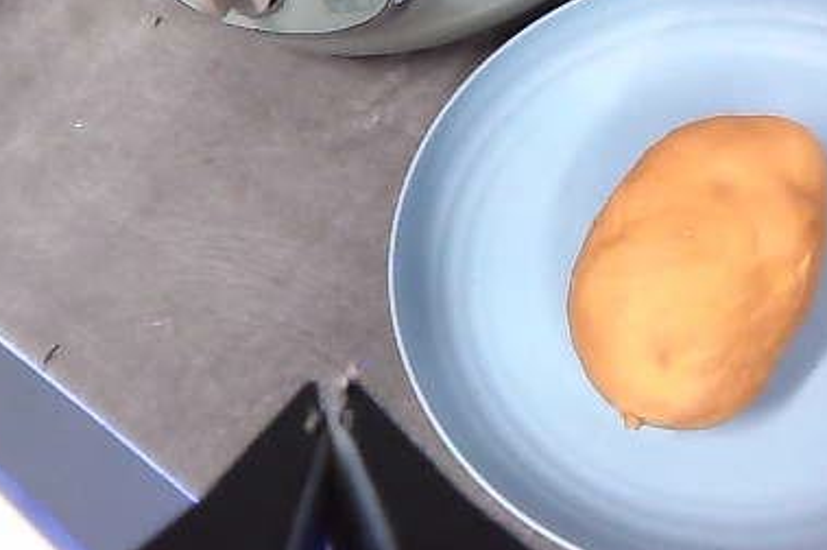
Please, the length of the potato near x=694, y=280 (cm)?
9.4

